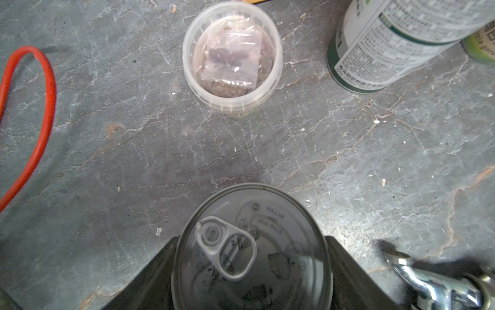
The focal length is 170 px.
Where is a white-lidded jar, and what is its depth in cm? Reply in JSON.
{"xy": [238, 107], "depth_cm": 11.2}
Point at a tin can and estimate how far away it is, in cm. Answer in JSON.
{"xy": [253, 257], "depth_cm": 8.6}
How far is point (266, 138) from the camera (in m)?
0.173
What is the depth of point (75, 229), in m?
0.175
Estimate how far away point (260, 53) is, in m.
0.117
